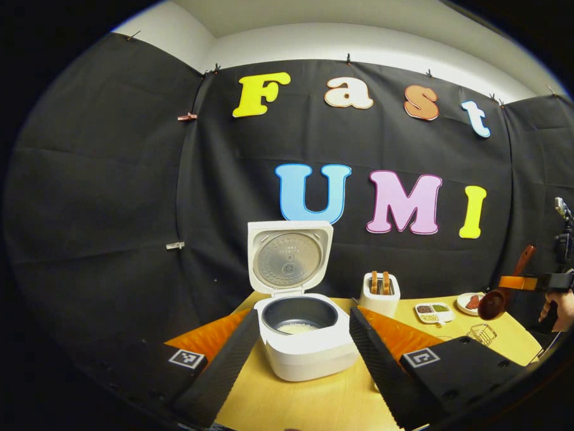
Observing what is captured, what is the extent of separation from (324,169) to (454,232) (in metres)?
0.730

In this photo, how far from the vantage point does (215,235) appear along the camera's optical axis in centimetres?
97.4

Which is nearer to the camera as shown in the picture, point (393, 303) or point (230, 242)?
point (393, 303)

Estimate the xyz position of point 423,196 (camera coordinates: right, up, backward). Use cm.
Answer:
(60.6, 10.2, -75.7)

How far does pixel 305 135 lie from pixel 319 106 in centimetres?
19.3

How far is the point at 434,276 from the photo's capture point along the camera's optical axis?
0.760 metres

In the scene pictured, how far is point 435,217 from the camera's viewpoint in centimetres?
75.0

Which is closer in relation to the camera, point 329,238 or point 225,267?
point 329,238

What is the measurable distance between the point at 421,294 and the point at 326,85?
128.5 cm

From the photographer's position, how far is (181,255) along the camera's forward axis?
94.7cm

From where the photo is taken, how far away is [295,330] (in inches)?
20.57

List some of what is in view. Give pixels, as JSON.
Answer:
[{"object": "holder", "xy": [483, 334]}, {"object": "table", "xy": [312, 405]}]

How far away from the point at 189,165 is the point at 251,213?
1.458 feet

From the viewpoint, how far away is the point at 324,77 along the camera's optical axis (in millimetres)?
808

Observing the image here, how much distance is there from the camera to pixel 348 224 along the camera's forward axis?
33.37 inches

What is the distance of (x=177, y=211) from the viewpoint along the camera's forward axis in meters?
0.928

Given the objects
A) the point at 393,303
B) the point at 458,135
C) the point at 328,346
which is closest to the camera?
the point at 328,346

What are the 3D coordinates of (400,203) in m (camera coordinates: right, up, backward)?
(0.494, 0.060, -0.782)
